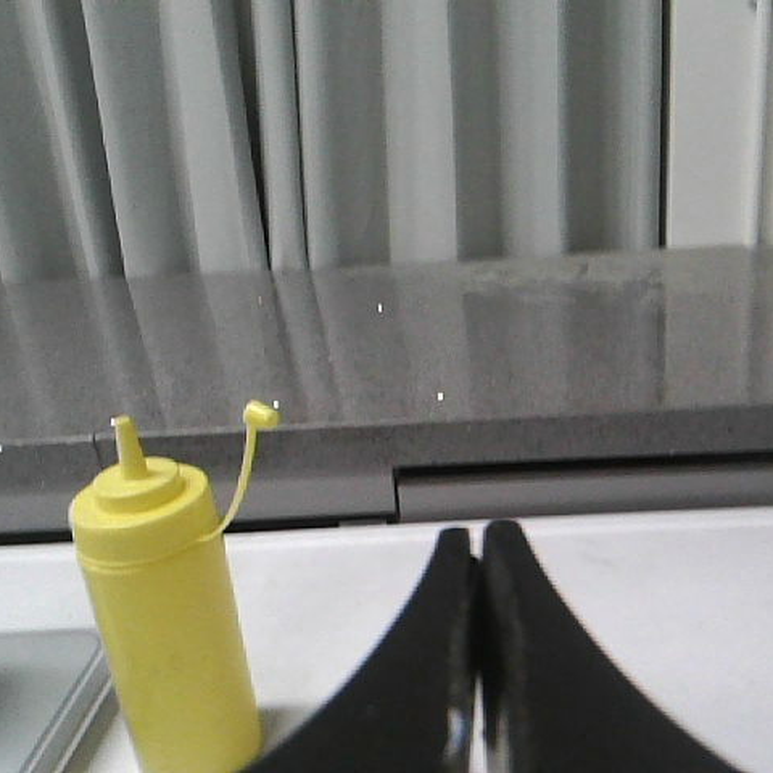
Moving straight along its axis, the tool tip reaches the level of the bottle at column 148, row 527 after 203mm.
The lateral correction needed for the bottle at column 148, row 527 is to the left.
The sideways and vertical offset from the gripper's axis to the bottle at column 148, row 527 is 148mm to the left and 116mm down.
